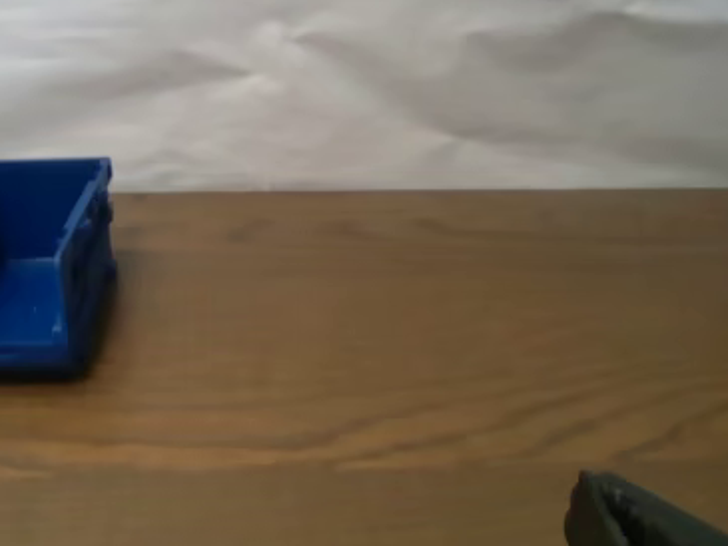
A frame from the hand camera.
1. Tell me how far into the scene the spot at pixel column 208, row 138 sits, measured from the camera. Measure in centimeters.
About 55.5 centimeters.
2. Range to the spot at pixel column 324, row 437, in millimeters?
Roughly 341 millimeters from the viewpoint.
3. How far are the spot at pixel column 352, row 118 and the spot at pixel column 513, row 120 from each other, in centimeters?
roughly 14.1 centimeters
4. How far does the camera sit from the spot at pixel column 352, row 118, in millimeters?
It's roughly 566 millimeters from the lens.
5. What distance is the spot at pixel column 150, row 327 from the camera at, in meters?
Maybe 0.410 meters.
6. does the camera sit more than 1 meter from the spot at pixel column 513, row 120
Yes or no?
No.
